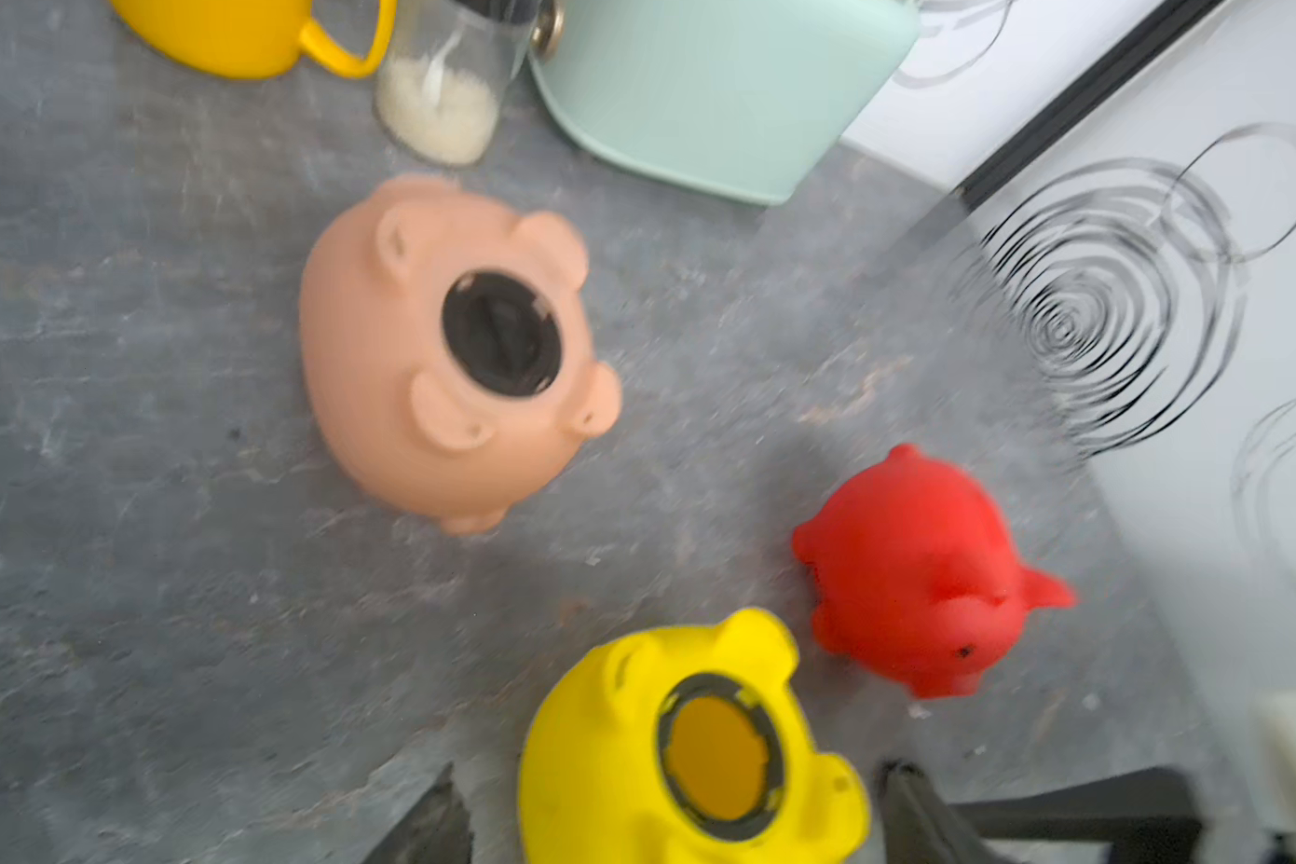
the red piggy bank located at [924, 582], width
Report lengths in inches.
4.4

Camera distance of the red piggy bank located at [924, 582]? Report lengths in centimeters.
29.8

